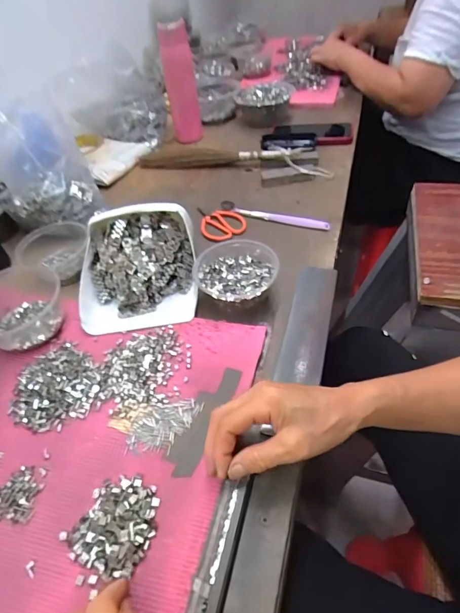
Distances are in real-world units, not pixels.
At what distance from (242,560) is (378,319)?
83.2 cm

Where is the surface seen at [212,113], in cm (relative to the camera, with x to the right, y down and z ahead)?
(-4.1, -45.5, 89.8)

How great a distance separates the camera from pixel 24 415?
0.40m

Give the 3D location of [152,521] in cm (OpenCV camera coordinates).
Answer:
(-6.5, 18.1, 32.1)

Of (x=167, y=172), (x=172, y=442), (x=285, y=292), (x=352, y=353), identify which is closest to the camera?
(x=172, y=442)

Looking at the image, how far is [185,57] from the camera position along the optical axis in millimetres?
757

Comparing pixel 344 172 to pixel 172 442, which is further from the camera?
pixel 344 172

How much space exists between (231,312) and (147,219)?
174 millimetres

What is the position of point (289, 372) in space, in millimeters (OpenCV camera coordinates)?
(63, 71, 410)

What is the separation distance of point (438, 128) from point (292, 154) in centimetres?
48.9

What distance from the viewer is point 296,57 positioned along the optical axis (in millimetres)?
1092

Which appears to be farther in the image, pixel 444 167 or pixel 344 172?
pixel 444 167

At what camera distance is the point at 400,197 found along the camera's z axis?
108.0 centimetres

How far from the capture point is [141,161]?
2.531 ft

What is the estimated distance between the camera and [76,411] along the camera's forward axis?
0.40 meters

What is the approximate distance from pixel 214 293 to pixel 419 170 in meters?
0.86

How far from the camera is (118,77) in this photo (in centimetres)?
80.5

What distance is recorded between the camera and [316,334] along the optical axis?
44.7 centimetres

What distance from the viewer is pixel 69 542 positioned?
1.034ft

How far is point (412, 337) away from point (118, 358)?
1.400 feet

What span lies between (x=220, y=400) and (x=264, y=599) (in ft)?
0.54

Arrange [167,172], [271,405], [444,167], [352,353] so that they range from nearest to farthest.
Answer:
[271,405], [352,353], [167,172], [444,167]
